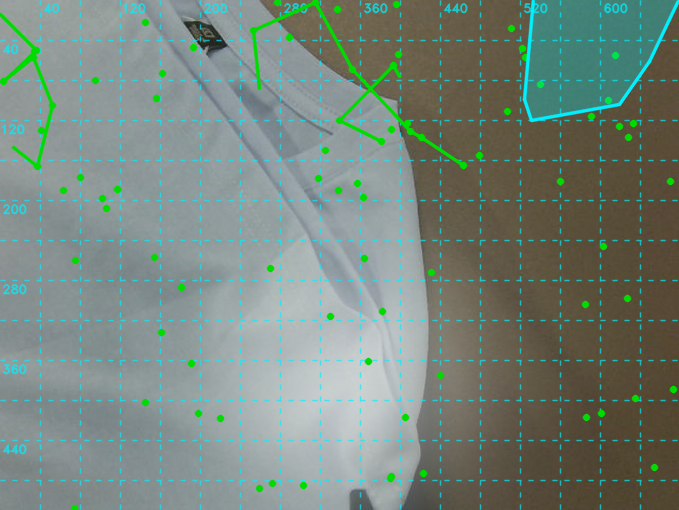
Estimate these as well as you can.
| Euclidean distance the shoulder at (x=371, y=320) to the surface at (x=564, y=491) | 9 cm |
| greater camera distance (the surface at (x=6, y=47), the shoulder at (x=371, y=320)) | The surface at (x=6, y=47) |
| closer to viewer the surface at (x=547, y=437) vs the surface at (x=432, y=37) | The surface at (x=547, y=437) |
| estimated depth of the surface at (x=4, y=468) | 21 cm |
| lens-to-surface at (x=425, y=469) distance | 18 cm |
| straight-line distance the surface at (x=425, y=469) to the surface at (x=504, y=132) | 14 cm |
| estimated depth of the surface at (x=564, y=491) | 18 cm |
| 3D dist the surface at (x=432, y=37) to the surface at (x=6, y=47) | 21 cm |
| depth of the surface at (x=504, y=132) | 21 cm |
